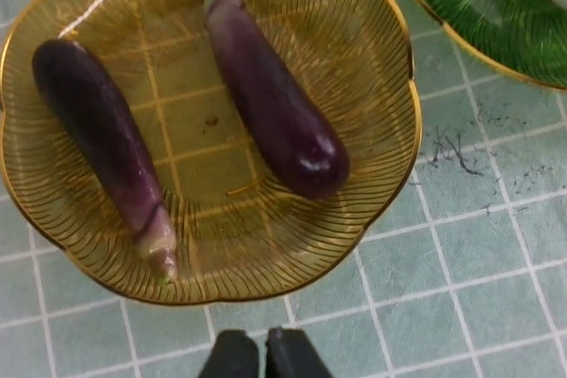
gripper aperture needed for the stout eggplant @ (304, 152)? I need it in cm. Say it as you would aloud. Answer: Four centimetres.
I'd like the real length of the stout eggplant @ (304, 152), please. I need it in cm. Say it as you would aloud. Answer: Fifteen centimetres.
